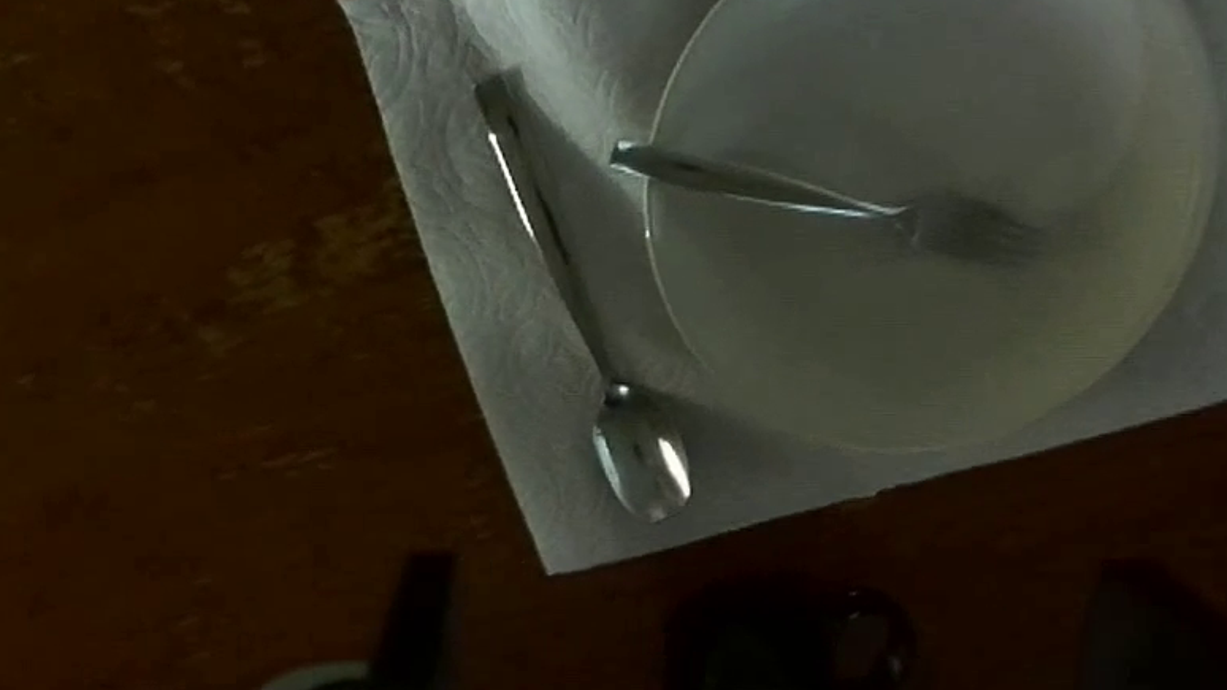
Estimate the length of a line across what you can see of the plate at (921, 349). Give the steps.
Real size: about 21.9 cm
Opposite edges: (653, 274), (1207, 67)
Size in the image = sqrt((1207 - 653)^2 + (274 - 67)^2) = 591 px
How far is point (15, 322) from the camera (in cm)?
54.4
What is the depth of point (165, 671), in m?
0.618
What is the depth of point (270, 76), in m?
0.489
